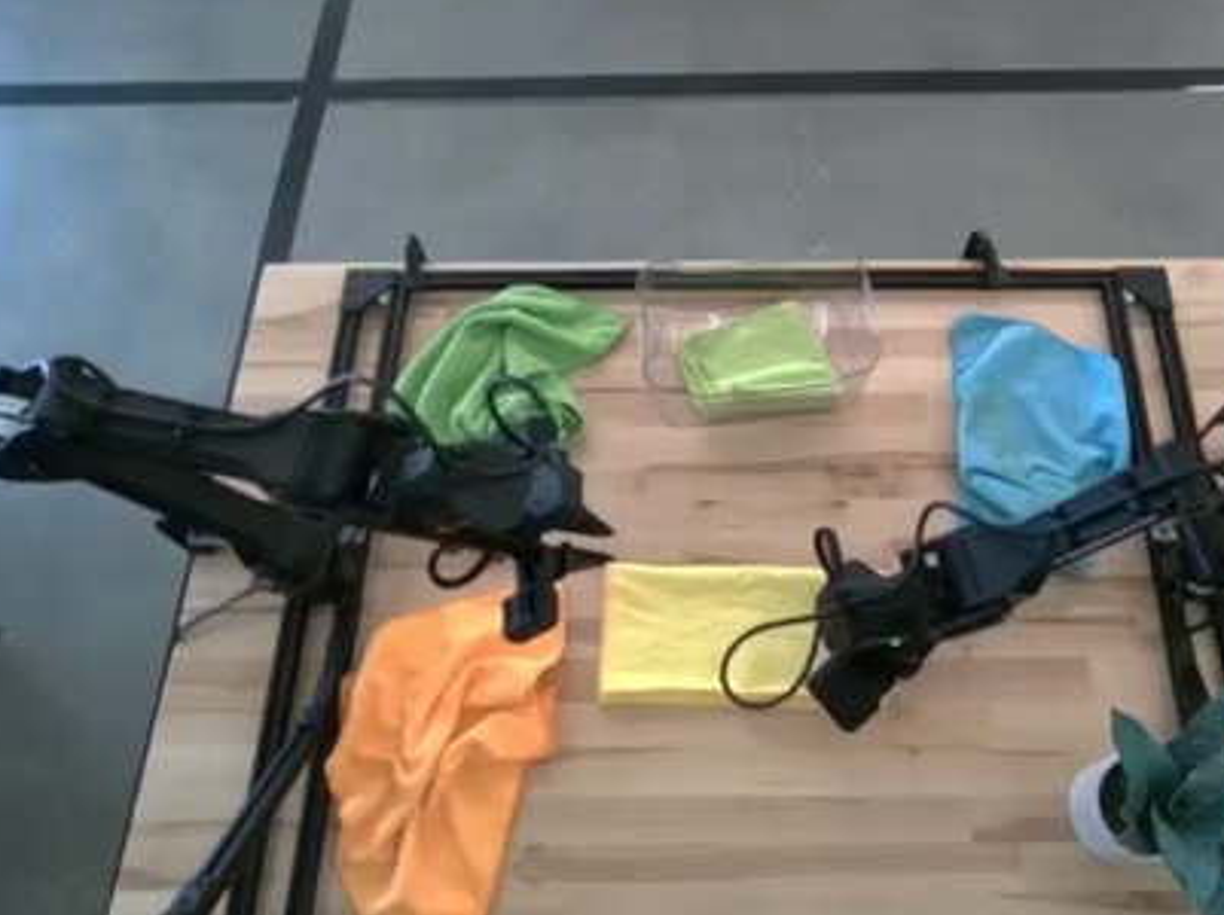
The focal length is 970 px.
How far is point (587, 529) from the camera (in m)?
0.845
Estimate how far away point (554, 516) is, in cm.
73.0
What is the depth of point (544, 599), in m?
0.742
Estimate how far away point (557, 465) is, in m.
0.741
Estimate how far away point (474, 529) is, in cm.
74.0
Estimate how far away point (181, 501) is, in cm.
81.9
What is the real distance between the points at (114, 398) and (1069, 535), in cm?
69.1
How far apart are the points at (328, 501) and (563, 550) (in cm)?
18.8
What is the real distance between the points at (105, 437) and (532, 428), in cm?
30.3
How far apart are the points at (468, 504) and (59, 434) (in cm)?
28.5
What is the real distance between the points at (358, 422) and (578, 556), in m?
0.213
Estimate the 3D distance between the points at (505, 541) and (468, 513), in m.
0.112
